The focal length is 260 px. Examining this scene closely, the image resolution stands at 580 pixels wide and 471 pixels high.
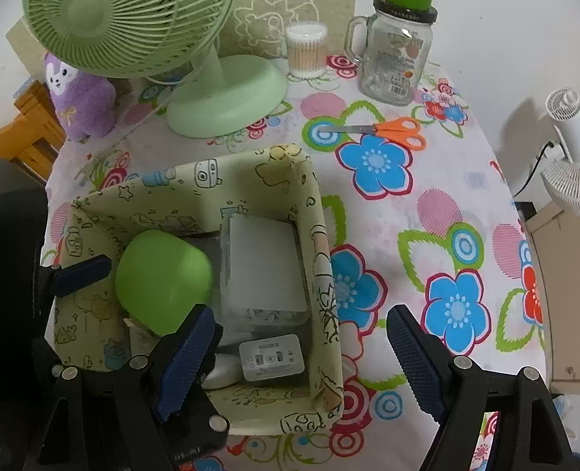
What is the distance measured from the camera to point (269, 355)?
158 millimetres

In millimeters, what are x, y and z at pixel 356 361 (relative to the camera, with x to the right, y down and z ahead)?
(55, 106, 198)

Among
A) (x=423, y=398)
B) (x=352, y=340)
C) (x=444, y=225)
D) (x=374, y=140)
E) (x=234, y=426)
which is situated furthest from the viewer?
(x=374, y=140)

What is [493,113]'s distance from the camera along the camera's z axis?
17.69 inches

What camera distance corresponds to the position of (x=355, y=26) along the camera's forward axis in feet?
0.800

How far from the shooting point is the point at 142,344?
187mm

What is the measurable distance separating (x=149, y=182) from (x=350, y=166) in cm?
19.6

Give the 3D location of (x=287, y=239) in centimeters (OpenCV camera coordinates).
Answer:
(-0.2, 0.3, 20.1)

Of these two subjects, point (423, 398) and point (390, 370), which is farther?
point (390, 370)

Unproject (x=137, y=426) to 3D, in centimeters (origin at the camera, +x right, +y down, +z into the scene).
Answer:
(-4.0, 4.9, 4.5)

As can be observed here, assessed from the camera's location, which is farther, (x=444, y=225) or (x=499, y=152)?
(x=499, y=152)

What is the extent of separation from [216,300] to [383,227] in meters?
0.163

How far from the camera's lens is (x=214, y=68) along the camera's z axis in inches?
10.90

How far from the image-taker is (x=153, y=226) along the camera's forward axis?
201 millimetres

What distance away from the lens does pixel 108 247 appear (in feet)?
0.659

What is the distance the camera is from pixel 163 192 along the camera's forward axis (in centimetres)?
17.1

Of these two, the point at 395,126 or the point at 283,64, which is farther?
the point at 283,64

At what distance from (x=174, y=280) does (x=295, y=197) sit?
10.6cm

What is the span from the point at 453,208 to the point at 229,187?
0.739 feet

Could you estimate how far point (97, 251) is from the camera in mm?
186

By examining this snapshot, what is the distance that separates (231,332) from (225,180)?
107mm

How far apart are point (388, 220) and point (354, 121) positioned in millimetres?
136

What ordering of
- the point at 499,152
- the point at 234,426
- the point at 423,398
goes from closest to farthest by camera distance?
1. the point at 423,398
2. the point at 234,426
3. the point at 499,152
